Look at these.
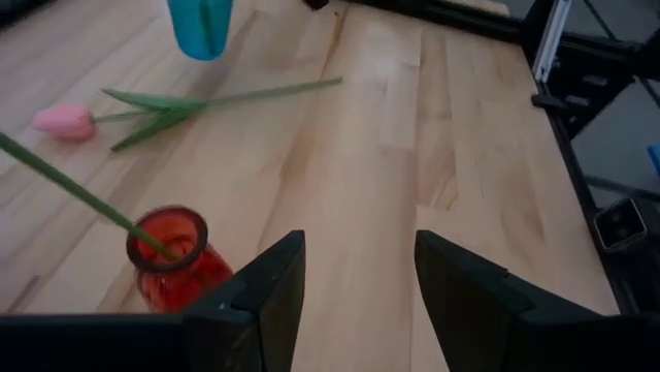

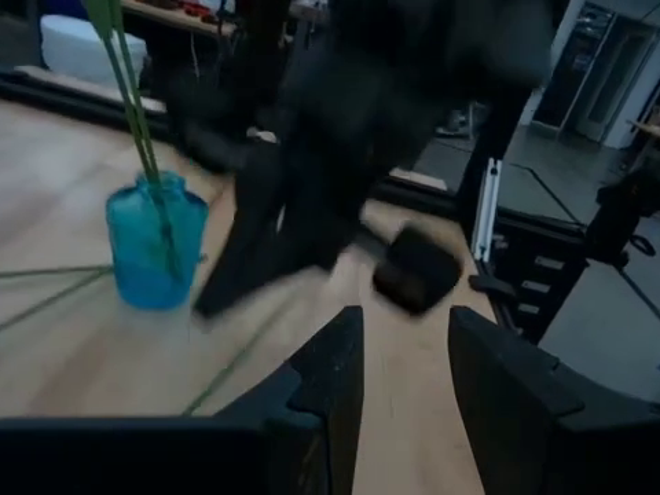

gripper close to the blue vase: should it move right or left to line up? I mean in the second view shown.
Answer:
left
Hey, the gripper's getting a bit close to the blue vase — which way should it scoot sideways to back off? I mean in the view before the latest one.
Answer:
right
